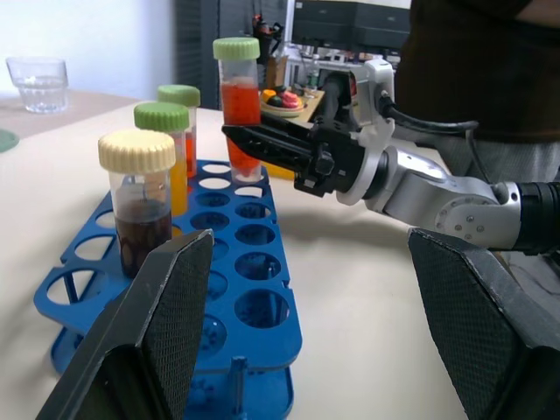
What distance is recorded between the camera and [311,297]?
0.253 metres

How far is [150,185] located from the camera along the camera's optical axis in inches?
6.44

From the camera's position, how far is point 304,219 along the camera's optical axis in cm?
35.0

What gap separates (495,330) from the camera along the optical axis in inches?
2.44

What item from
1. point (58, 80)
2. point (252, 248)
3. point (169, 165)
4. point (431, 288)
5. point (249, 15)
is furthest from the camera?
point (249, 15)

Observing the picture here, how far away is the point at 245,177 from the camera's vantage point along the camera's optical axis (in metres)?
0.306

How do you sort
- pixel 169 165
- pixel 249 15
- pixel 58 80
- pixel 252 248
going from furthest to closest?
pixel 249 15, pixel 58 80, pixel 252 248, pixel 169 165

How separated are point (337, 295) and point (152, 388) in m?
0.210

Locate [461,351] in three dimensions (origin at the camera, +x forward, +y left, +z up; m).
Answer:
(0.073, -0.039, -0.030)

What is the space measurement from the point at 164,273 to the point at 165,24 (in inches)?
45.95

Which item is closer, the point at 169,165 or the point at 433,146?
the point at 169,165

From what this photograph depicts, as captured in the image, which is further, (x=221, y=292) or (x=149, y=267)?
(x=221, y=292)

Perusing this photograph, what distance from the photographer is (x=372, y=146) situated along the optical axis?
282mm

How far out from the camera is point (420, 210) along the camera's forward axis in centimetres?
29.6

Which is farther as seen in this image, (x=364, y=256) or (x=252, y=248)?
(x=364, y=256)

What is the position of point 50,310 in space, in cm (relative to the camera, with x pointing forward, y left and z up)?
(15.9, 10.7, -4.7)

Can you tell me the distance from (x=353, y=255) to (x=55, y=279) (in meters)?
0.221

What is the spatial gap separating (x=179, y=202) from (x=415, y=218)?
19.8 centimetres

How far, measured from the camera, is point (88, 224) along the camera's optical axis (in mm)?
224

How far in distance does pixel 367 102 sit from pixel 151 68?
922 millimetres

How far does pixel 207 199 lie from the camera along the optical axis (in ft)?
0.923

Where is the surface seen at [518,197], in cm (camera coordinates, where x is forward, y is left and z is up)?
(27.9, -19.6, 1.1)

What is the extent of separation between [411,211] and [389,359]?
5.34 inches
